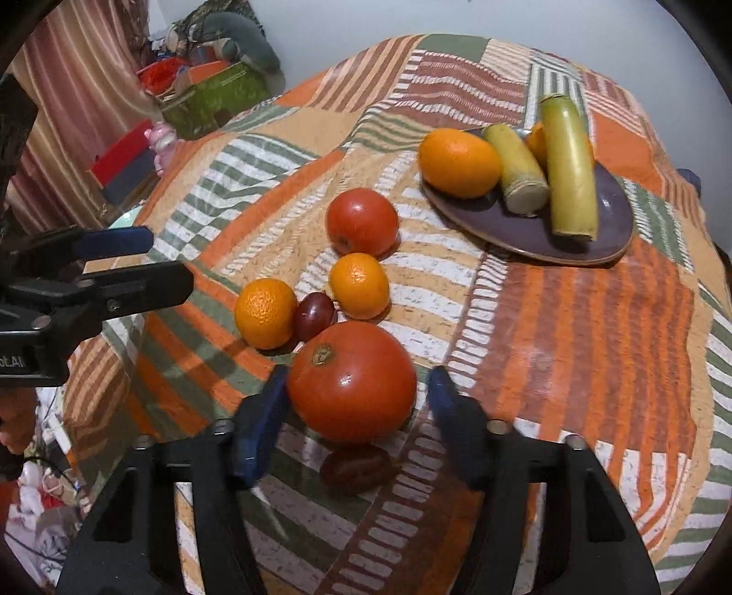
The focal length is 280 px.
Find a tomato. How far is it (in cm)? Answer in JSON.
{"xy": [352, 381], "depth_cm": 9.0}
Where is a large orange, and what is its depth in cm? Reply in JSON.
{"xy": [458, 162], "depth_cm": 16.3}
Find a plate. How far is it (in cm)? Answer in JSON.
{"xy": [484, 215], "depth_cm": 18.3}
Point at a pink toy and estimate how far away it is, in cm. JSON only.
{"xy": [161, 137], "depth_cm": 58.2}
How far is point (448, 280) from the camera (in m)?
0.152
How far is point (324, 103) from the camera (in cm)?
35.0
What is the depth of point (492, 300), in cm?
13.8
